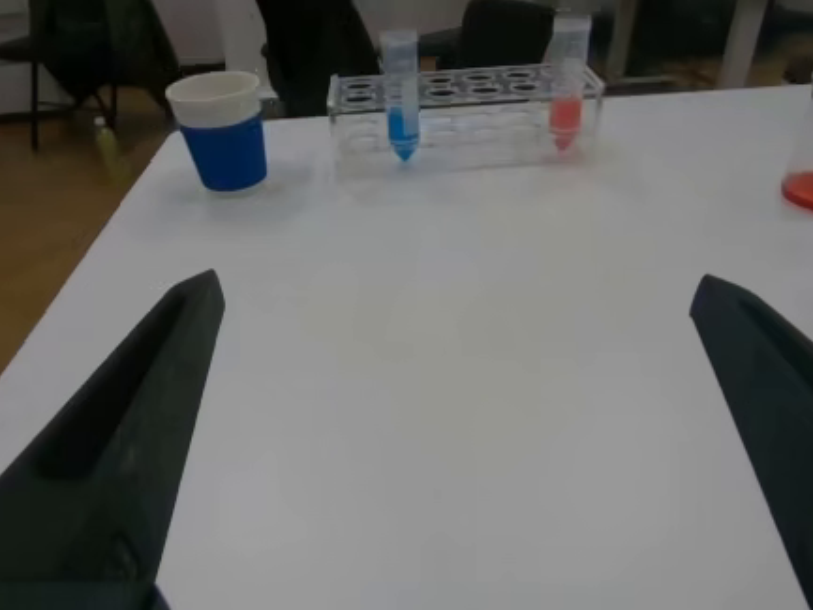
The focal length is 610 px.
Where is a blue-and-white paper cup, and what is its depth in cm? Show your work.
Position in the image: (214, 96)
Edges: (211, 74), (222, 192)
Span in pixels = √((222 − 211)² + (192 − 74)²) = 119 px
Real span ≈ 10.3 cm
Depth = focal length × real span ÷ span in pixels = 610 × 10.3 ÷ 119 = 52.8 cm
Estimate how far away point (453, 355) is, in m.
0.366
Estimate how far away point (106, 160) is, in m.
2.255
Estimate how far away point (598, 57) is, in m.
3.148
